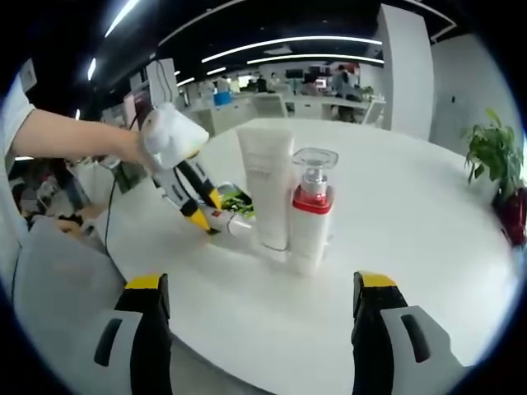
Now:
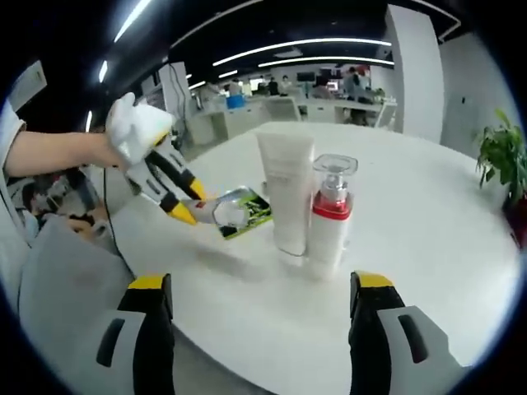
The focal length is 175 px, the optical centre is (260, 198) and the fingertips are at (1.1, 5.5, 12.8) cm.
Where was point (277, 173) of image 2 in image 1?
[258, 167]
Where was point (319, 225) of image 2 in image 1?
[300, 220]
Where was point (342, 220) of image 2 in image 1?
[323, 214]
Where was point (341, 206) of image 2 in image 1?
[322, 199]
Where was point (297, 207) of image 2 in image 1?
[278, 202]
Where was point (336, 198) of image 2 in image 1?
[316, 192]
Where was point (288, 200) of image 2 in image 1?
[269, 194]
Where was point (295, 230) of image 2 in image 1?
[276, 224]
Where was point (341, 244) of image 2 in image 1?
[323, 239]
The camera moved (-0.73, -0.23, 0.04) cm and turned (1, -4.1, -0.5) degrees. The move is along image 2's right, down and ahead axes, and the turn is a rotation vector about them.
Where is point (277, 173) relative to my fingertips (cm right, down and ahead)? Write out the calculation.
In image 1: (258, 167)
Lens distortion: small
Corrected for the turn = (258, 167) rotated by (-1, 4.1, 0.5) degrees = (271, 170)
Disparity in x = 271 - 277 = -6 px, too small to triangulate
Depth by eye ~ 17.1 cm
Right of the camera = (x - centre x) * depth / focal length = (277 - 260) * 17.1 / 175 = 1.7 cm
Down from the camera = (y - centre y) * depth / focal length = (173 - 198) * 17.1 / 175 = -2.4 cm
From the fingertips = (right, down, depth) - fingertips = (1.7, -2.4, 17.1) - (1.1, 5.5, 12.8) = (0.6, -7.9, 4.3) cm
Would closing now pinch that exact spot? no
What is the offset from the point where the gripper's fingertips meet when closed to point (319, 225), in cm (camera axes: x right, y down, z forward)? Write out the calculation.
In image 1: (300, 220)
Lens distortion: small
Corrected for the turn = (300, 220) rotated by (-1, 4.1, 0.5) degrees = (313, 224)
Disparity in x = 313 - 319 = -6 px, too small to triangulate
Depth by eye ~ 16.4 cm
Right of the camera ~ 5.8 cm
Down from the camera ~ 2.7 cm
From the fingertips = (right, down, depth) - fingertips = (5.8, 2.7, 16.4) - (1.1, 5.5, 12.8) = (4.7, -2.8, 3.6) cm
Would closing now pinch that exact spot? no
